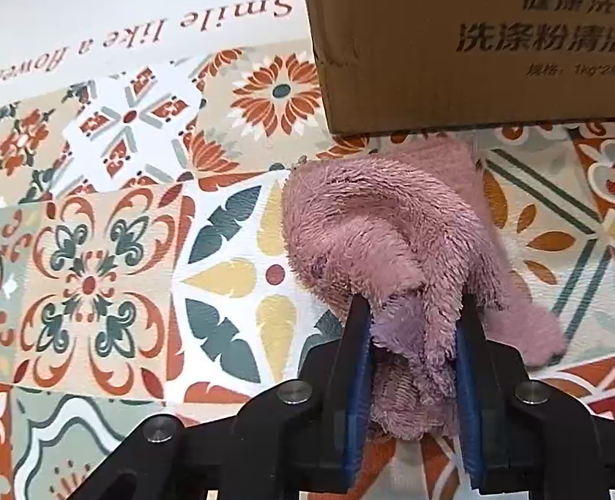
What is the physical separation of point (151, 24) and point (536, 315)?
29.2 cm

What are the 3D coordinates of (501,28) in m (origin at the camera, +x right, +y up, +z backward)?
(0.064, 0.076, -0.131)

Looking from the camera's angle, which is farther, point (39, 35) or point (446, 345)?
point (39, 35)

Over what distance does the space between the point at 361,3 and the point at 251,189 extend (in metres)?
0.09

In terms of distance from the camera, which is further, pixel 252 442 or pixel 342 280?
pixel 342 280

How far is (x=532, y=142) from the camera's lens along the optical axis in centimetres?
17.8

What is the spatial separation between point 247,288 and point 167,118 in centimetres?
11.0

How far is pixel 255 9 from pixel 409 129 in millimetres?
148

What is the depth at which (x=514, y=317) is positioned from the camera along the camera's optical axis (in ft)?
0.43

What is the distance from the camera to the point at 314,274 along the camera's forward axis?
0.431 ft

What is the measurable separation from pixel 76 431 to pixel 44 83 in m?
0.24

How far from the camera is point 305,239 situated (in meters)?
0.13

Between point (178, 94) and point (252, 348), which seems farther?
point (178, 94)

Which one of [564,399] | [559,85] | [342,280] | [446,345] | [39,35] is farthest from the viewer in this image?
[39,35]

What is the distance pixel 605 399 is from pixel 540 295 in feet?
0.15

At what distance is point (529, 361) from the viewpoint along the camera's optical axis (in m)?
0.14

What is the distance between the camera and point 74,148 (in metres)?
0.23

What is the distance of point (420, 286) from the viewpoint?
10.8cm

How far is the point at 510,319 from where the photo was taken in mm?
130

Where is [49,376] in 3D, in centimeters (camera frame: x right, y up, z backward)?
(-11.9, -5.9, -17.4)

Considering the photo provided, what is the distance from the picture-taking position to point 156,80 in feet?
0.79

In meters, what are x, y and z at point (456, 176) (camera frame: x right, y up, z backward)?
(0.053, 0.026, -0.154)

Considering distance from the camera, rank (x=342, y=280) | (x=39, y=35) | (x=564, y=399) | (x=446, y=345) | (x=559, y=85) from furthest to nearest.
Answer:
(x=39, y=35) > (x=559, y=85) > (x=342, y=280) > (x=446, y=345) > (x=564, y=399)
